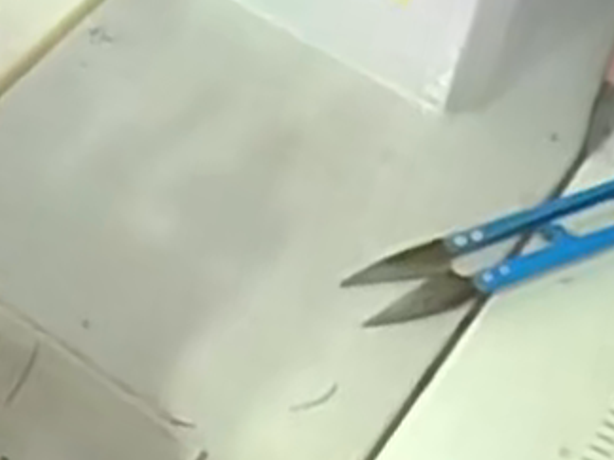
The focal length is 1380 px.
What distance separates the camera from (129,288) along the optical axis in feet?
1.467

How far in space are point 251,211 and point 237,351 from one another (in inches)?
2.18

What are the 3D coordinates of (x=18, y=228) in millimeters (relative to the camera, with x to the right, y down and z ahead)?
(-95, 0, 449)

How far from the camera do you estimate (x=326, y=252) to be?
0.468 metres

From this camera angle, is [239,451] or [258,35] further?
[258,35]

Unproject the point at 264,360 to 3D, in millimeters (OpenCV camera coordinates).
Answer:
(-14, 41, 441)

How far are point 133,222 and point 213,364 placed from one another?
60 millimetres

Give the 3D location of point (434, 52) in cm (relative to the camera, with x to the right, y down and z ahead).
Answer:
(4.4, -6.2, 48.5)

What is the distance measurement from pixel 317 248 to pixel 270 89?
7.0 centimetres

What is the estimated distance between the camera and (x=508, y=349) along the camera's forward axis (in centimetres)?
45.6

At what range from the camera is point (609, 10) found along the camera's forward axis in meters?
0.549

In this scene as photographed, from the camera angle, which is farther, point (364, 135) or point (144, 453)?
point (364, 135)

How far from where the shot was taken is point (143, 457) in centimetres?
41.1

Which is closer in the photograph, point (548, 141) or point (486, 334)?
point (486, 334)

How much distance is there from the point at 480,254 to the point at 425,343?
0.126 ft

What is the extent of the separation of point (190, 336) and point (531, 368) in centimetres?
10.9

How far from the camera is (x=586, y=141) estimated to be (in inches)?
19.90

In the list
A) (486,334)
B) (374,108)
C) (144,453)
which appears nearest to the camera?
(144,453)

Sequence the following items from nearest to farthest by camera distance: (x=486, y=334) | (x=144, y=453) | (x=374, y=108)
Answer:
(x=144, y=453) → (x=486, y=334) → (x=374, y=108)

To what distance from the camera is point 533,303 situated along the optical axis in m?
0.470

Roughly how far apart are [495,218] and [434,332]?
4.7cm

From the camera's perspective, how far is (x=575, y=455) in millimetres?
434

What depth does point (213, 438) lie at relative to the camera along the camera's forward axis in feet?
1.384
